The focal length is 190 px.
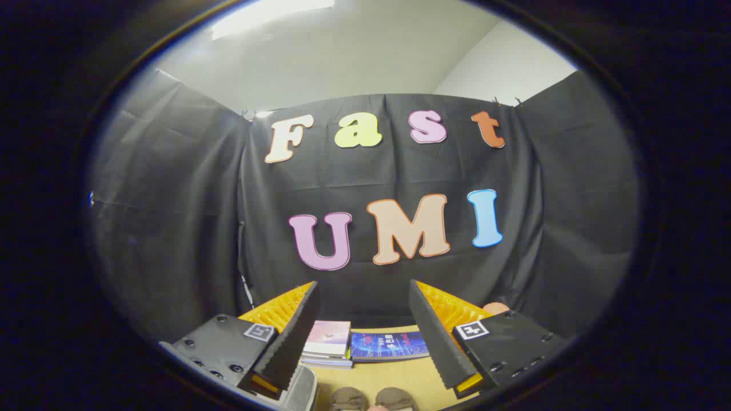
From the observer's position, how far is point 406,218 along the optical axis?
823 millimetres

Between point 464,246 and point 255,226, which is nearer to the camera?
point 464,246

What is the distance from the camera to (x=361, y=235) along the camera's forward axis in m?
0.83

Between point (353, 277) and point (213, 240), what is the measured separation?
28.66 inches

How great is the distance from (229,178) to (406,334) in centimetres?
121.6

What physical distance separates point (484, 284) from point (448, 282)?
212 millimetres

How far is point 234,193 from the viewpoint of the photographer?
881 millimetres

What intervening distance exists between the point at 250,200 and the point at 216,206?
0.21 meters

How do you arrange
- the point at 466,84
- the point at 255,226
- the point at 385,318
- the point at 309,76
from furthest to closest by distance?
the point at 309,76
the point at 466,84
the point at 255,226
the point at 385,318

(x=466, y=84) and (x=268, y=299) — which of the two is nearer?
(x=268, y=299)

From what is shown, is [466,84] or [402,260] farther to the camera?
[466,84]

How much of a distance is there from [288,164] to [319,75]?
56.57 inches

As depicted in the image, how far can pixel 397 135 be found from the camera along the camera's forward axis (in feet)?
3.01

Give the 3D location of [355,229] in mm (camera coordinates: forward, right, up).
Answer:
(842, -47, -126)

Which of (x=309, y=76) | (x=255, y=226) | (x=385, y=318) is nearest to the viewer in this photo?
(x=385, y=318)

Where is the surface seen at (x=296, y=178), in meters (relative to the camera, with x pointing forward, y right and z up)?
(0.917, -0.357, 0.163)

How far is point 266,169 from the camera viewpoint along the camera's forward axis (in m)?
0.94

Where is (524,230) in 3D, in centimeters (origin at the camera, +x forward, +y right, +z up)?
(73.6, 86.3, -14.3)

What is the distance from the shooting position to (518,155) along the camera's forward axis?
837mm

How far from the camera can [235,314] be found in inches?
25.02

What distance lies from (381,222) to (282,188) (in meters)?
0.55

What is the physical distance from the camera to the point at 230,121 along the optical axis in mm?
830

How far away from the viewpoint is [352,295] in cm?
78.9
